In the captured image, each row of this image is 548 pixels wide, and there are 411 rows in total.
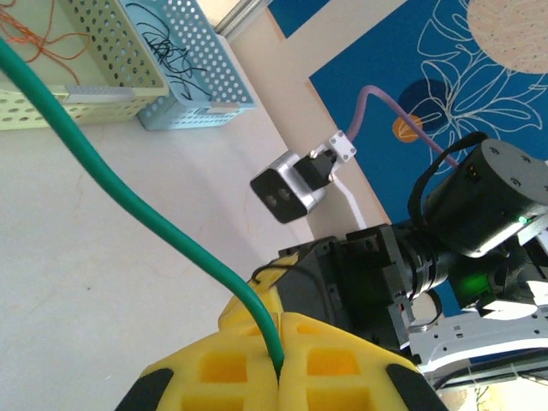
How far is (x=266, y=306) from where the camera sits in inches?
6.99

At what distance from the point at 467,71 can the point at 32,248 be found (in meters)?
0.774

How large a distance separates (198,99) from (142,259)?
348 millimetres

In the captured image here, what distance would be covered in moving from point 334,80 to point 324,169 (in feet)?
2.116

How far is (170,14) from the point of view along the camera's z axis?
2.097 ft

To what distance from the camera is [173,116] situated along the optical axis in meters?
0.471

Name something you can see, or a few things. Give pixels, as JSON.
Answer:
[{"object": "green cable", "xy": [128, 189]}]

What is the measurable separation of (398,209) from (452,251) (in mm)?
564

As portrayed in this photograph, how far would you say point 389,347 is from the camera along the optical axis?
0.598ft

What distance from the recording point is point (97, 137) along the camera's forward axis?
1.350 ft

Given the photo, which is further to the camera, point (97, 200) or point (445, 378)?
point (445, 378)

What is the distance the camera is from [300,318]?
0.087m

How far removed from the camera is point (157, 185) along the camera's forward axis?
1.485 feet

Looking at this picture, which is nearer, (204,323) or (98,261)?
(98,261)

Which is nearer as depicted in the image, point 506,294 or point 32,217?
point 506,294

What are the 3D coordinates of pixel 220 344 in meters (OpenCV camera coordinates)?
(-0.012, 0.031, 0.074)

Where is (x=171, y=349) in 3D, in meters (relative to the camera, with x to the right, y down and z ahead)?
(-0.111, 0.156, 0.360)

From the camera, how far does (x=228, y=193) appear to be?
1.860ft
